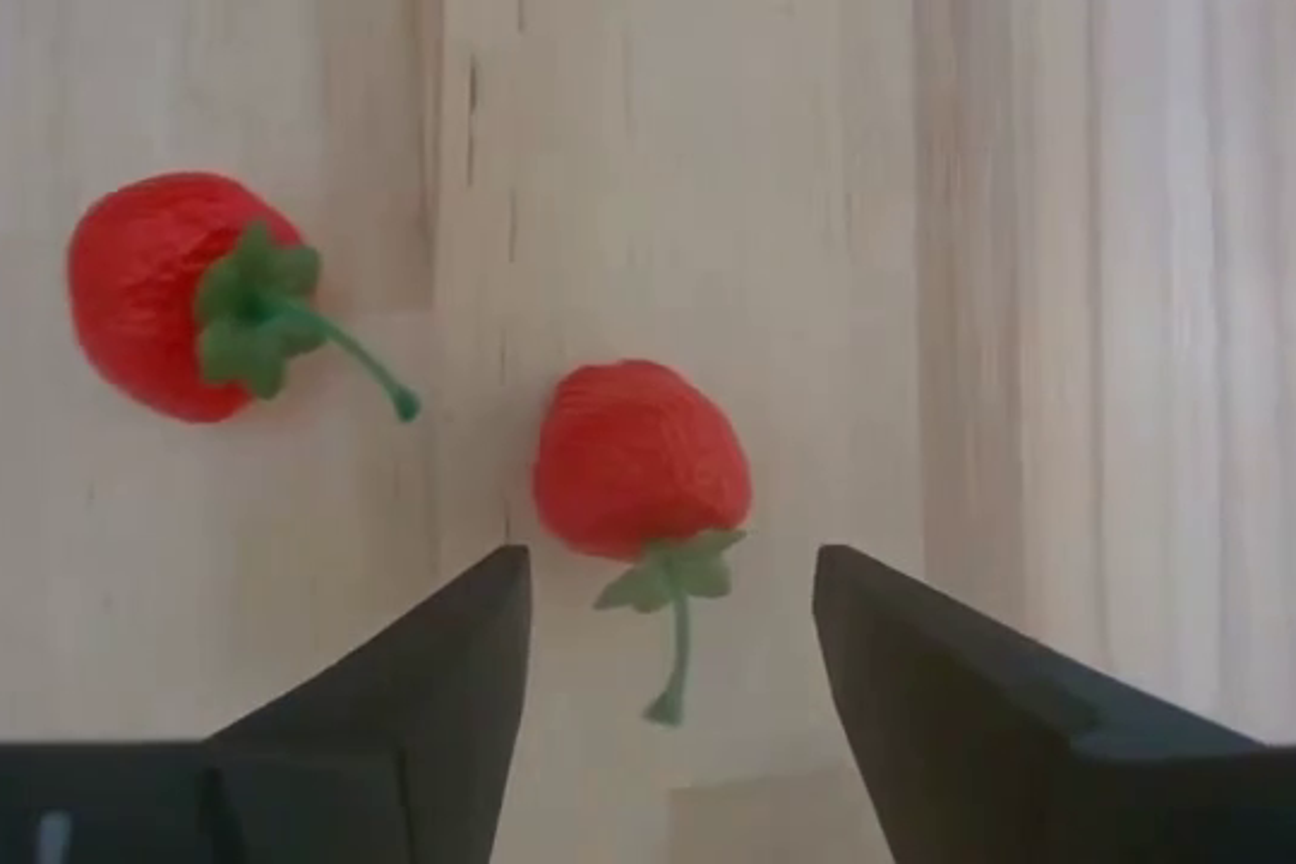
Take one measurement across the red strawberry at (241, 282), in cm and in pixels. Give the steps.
Real size ≈ 3.5 cm
Endpoints: (240, 185), (243, 405)
Size in the image = sqrt((243 - 240)^2 + (405 - 185)^2) = 220 px
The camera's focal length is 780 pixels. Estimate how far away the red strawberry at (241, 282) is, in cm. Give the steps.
Depth = focal length * real size / size in the image = 780 * 3.5 / 220 = 12.4 cm
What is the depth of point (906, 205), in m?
0.182
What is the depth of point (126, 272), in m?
0.113
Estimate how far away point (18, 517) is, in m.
0.140
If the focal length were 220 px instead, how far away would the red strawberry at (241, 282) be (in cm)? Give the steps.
Depth = focal length * real size / size in the image = 220 * 3.5 / 220 = 3.5 cm
